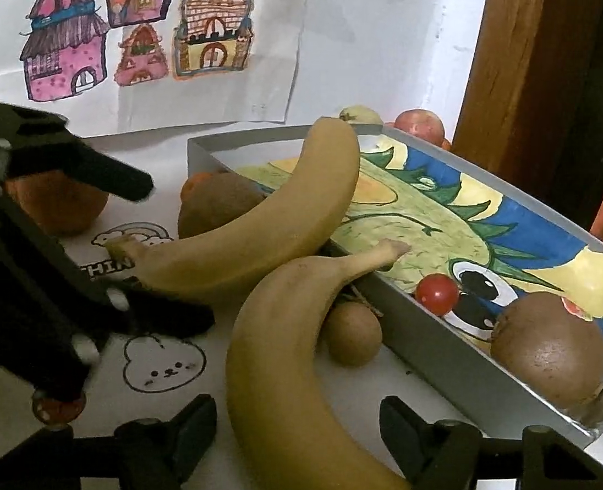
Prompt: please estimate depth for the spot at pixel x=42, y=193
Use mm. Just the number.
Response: 225

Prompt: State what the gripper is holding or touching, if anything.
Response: The gripper doesn't appear to be holding anything, though a banana lies between its lower black fingers.

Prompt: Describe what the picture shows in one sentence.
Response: Two bananas and several round fruits lie in and around a grey-edged tray painted with a cartoon face, with black gripper parts in the foreground and a drawing of colourful towers behind.

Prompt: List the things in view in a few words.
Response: Bananas, brown round fruits, small red fruits, painted tray, drawings, black gripper parts

